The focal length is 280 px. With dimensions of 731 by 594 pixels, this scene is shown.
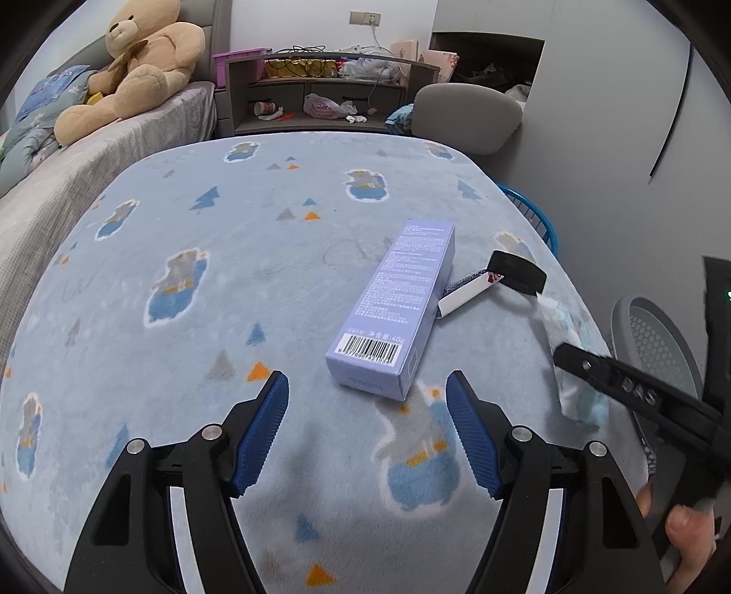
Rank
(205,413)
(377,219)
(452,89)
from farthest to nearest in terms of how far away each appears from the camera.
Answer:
(452,89) → (377,219) → (205,413)

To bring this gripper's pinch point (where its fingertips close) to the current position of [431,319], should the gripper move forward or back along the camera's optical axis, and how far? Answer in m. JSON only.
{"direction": "forward", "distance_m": 0.049}

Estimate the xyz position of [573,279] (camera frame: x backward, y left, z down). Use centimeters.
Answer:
(-59.5, -54.6, -8.6)

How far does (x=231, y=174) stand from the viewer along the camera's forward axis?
319 millimetres

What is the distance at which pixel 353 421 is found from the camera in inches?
6.20

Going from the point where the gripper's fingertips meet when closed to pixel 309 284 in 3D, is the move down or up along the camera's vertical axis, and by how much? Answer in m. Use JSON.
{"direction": "up", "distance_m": 0.056}

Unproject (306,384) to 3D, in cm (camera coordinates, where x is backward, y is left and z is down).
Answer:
(-16.8, 3.8, 4.4)

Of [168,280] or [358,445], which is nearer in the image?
[358,445]

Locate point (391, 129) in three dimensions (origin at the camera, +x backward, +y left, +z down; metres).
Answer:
(-0.824, -0.085, -0.630)

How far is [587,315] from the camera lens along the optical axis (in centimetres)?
24.1

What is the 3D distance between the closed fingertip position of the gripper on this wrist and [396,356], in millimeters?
21

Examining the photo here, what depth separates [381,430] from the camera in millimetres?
156

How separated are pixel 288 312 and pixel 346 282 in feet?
0.174

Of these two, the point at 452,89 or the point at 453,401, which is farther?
the point at 452,89

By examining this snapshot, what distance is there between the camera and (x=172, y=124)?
61.3 cm

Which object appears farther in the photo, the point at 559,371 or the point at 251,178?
the point at 251,178

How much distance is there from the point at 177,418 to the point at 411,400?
0.151 meters

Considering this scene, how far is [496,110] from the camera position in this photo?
1.906ft

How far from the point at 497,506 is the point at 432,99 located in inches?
32.59

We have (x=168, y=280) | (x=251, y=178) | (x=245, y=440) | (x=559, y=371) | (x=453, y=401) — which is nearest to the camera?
(x=245, y=440)

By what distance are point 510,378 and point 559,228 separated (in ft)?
2.205

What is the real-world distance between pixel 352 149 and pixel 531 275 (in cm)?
34.4

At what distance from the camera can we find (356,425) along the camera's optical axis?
0.514 ft

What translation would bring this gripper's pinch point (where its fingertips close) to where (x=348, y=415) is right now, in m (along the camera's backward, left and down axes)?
(-0.029, 0.011, 0.027)

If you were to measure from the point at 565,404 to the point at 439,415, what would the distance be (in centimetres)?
9.5

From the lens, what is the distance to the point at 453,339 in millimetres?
202

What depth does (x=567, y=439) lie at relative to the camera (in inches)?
6.21
